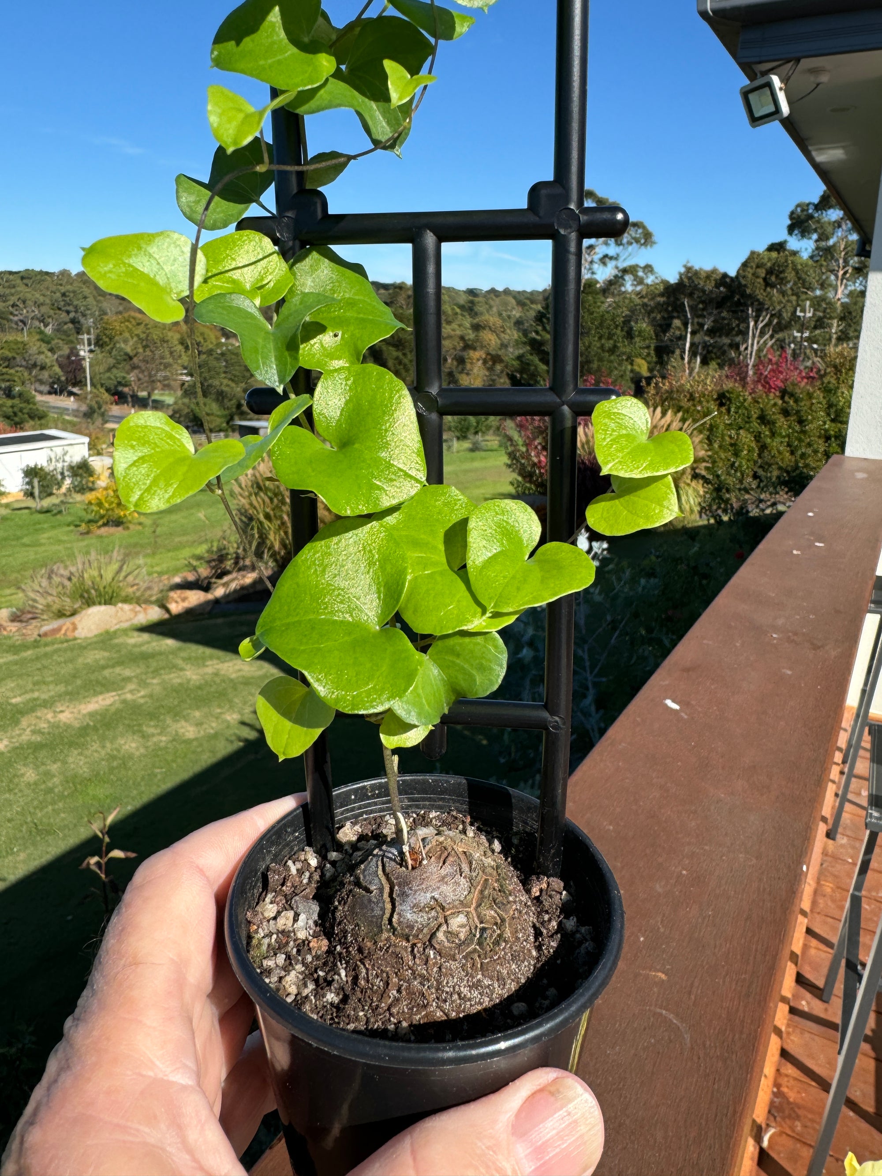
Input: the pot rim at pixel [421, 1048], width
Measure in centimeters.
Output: 9.8 cm.
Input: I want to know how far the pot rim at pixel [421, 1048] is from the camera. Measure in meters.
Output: 0.251 m.
